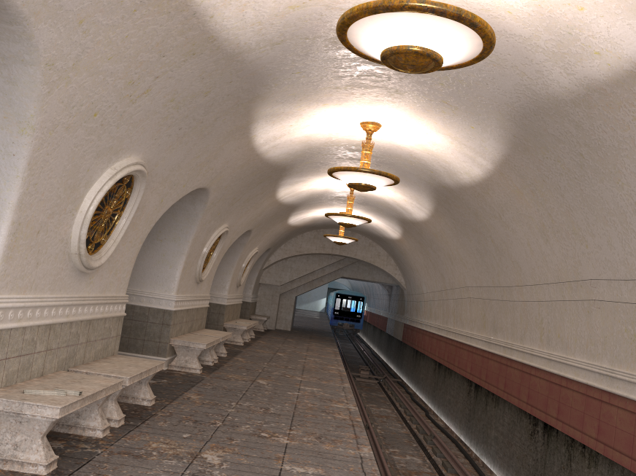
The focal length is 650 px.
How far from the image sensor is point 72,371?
634 centimetres

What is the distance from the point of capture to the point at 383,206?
15.7 meters

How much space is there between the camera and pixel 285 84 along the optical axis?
279 inches

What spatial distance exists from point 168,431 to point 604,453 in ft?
15.0

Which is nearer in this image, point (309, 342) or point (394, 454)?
point (394, 454)

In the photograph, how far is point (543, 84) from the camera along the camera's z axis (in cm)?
579

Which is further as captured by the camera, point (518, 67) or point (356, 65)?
point (356, 65)

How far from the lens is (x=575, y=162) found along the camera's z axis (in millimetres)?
6505

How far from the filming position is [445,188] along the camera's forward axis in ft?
35.8

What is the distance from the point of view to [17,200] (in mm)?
4680

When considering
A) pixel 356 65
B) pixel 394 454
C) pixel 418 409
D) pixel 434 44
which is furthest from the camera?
pixel 418 409

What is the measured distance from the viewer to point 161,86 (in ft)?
18.2

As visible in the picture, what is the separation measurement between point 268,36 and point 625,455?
5315 millimetres

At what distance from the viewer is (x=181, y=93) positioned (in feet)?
19.6

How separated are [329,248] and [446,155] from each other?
46.5 ft

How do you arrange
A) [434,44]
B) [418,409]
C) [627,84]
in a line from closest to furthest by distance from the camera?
[434,44], [627,84], [418,409]

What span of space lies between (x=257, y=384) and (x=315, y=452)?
4038 mm

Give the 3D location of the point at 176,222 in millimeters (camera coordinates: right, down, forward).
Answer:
(-2273, -245, 10408)

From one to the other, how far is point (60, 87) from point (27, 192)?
2.88 ft

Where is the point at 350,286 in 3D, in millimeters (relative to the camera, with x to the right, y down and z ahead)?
(3025, 4505, 59503)

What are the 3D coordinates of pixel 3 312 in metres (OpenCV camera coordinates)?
(-2.37, 0.56, 4.87)

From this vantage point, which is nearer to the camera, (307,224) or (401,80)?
(401,80)

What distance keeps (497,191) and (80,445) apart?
6227 millimetres
